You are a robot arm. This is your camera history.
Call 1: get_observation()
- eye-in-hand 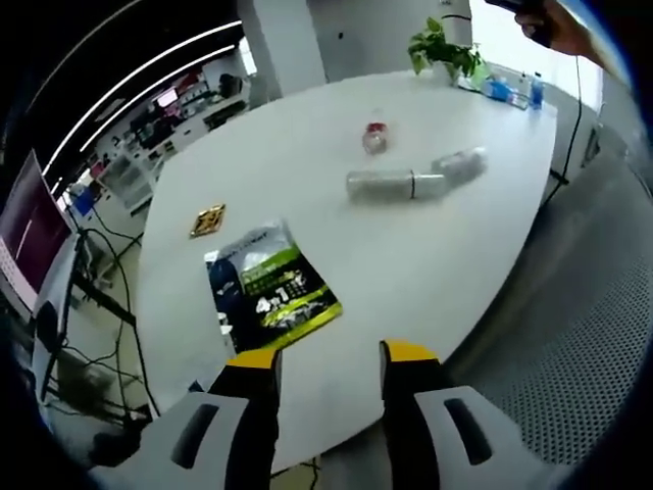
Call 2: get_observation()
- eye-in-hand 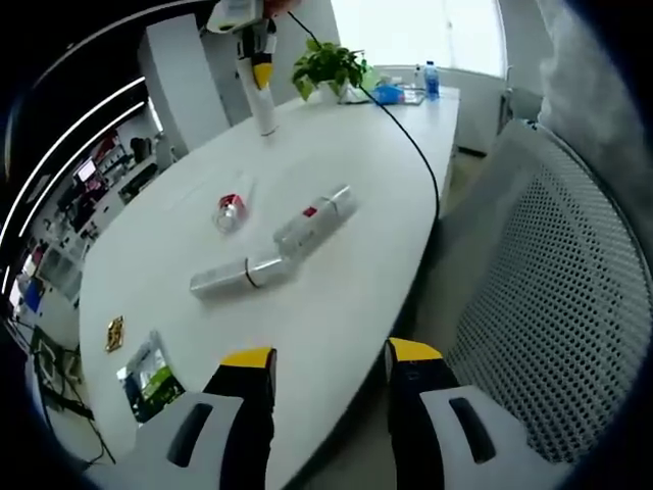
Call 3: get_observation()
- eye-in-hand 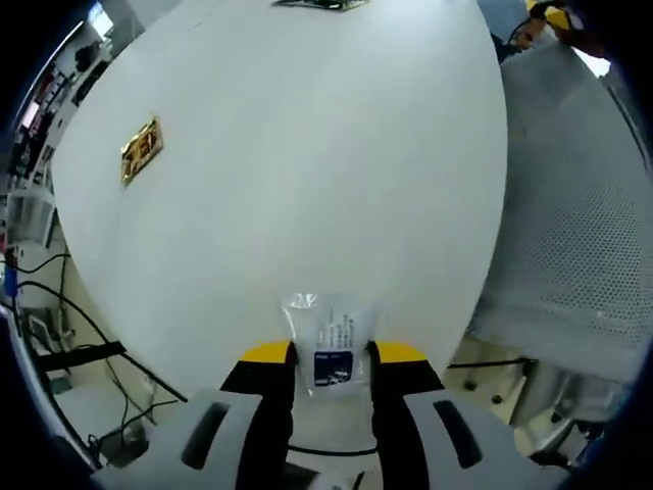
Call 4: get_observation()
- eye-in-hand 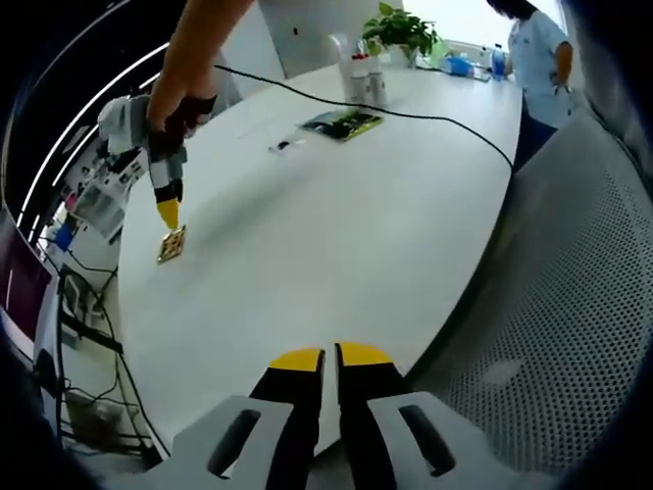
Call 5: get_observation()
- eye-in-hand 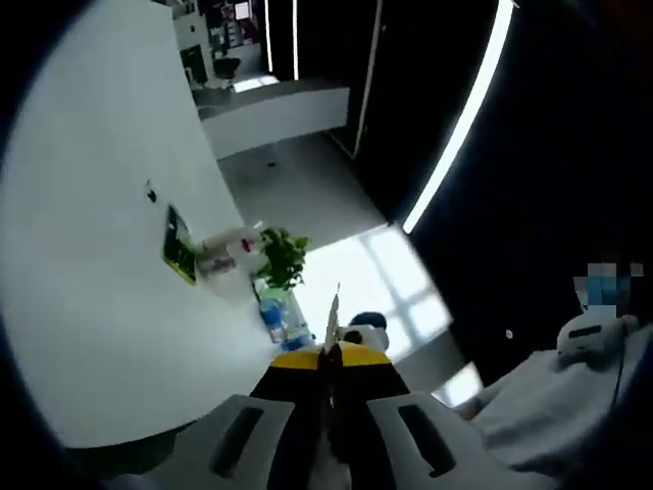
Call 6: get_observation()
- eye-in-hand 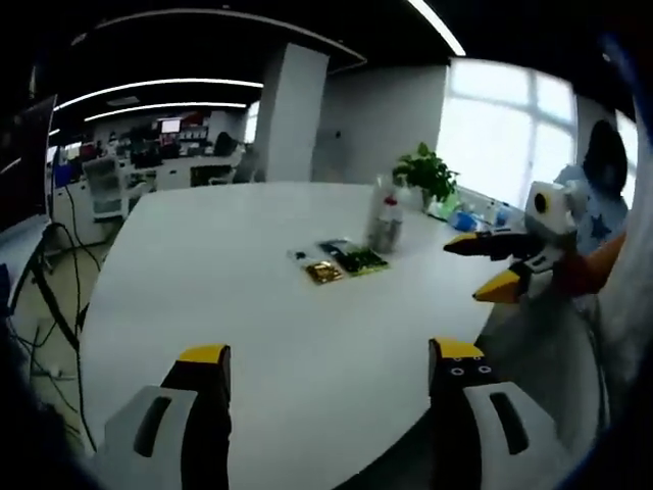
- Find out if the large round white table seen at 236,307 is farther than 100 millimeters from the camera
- yep
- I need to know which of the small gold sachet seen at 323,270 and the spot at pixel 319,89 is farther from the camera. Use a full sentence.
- Comparing the spot at pixel 319,89 and the small gold sachet seen at 323,270, the more distant object is the spot at pixel 319,89.
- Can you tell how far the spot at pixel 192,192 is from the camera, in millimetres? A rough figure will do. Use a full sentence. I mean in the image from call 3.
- The spot at pixel 192,192 lies at roughly 140 millimeters from the camera.
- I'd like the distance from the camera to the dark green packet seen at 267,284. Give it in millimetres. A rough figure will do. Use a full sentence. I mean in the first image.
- The dark green packet seen at 267,284 has a depth from the camera of 209 millimeters.
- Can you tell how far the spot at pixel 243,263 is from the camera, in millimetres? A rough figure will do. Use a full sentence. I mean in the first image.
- From where the picture was taken, the spot at pixel 243,263 is about 234 millimeters away.
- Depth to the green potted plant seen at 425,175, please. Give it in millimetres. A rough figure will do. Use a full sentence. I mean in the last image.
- The green potted plant seen at 425,175 has a depth from the camera of 1025 millimeters.
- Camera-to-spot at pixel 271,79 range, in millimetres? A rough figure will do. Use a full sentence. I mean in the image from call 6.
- Relative to the camera, the spot at pixel 271,79 sits at a depth of 2290 millimeters.
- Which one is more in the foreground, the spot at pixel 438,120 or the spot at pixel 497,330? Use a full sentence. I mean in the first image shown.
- From the camera's viewpoint, the closer of the spot at pixel 438,120 and the spot at pixel 497,330 is the spot at pixel 497,330.
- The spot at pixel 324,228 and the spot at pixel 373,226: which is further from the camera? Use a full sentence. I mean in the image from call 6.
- Between the spot at pixel 324,228 and the spot at pixel 373,226, the greater distance from the camera belongs to the spot at pixel 324,228.
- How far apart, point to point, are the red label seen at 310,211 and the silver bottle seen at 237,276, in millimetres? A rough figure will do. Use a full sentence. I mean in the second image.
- From the red label seen at 310,211 to the silver bottle seen at 237,276 it is 113 millimeters.
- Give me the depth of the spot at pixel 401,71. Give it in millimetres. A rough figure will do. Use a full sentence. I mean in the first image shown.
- The camera sees the spot at pixel 401,71 at a depth of 1072 millimeters.
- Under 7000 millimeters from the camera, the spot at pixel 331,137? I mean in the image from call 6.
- yep
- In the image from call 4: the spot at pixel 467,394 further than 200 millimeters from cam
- nope
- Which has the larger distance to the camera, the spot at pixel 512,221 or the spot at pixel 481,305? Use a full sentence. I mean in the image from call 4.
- Of the two, the spot at pixel 512,221 and the spot at pixel 481,305, the farther is the spot at pixel 512,221.
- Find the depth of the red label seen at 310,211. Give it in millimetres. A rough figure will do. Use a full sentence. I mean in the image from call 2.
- The z-distance from the camera to the red label seen at 310,211 is 256 millimeters.
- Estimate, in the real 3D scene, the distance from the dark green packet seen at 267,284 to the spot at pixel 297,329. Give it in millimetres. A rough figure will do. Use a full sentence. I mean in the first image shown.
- The actual distance between the dark green packet seen at 267,284 and the spot at pixel 297,329 is close to 59 millimeters.
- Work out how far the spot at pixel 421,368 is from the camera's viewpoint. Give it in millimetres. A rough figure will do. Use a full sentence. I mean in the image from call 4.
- The spot at pixel 421,368 appears at a camera distance of 132 millimeters.
